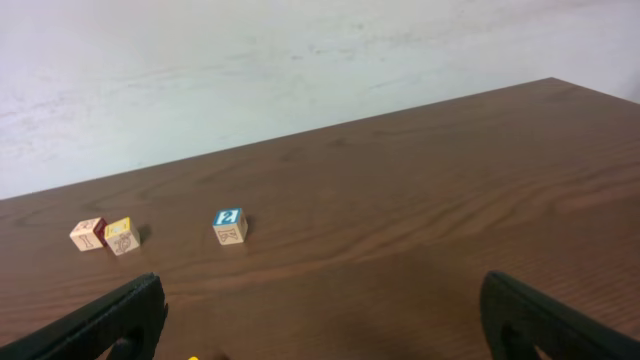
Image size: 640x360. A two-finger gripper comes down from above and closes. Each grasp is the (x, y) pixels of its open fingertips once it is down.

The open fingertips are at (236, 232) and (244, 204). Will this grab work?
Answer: No

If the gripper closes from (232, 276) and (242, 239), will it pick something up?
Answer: No

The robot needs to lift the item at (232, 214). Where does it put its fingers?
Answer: [[213, 234], [254, 229]]

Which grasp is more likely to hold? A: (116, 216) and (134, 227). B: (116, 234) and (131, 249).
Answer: B

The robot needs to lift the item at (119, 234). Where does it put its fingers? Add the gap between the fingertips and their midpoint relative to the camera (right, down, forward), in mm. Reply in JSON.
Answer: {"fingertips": [[104, 248], [147, 232]], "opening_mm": 53, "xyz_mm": [-244, 79, 412]}

